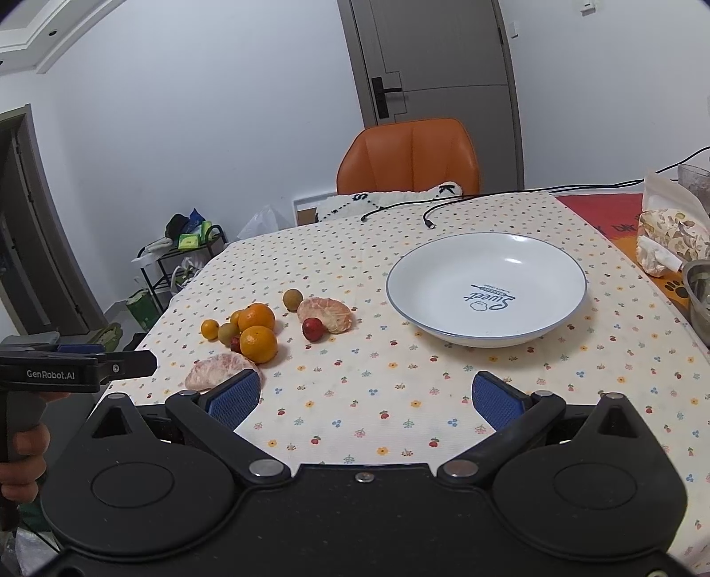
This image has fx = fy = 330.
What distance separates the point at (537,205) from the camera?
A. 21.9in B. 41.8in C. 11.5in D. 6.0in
A
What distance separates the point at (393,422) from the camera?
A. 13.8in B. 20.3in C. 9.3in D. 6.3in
C
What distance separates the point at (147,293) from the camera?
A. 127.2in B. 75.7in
B
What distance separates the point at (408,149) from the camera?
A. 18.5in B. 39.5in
B
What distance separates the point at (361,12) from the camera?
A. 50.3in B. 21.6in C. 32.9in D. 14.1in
A
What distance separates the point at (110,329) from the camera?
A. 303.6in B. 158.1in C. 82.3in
C
